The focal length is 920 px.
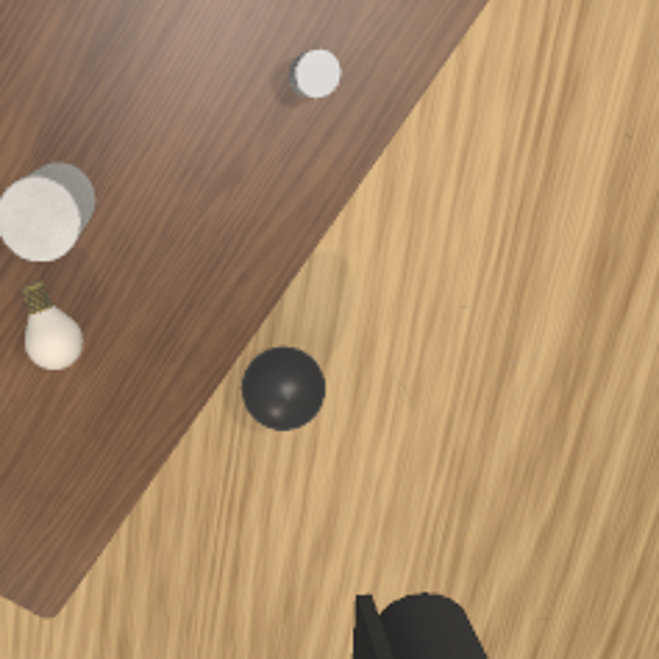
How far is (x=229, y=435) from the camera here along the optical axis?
0.457 m

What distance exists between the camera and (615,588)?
0.515 m

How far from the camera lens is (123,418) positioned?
44.6 centimetres

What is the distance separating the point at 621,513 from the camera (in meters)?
0.503

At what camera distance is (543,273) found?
0.463 m

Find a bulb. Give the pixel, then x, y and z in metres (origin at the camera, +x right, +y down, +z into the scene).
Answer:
(48, 329), at (-0.127, 0.000, 0.405)

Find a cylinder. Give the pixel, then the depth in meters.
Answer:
(45, 212), 0.345 meters

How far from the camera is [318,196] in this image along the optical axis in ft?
1.431

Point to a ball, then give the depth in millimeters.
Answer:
(282, 387), 415 millimeters

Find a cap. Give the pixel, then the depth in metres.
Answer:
(315, 73), 0.397 metres
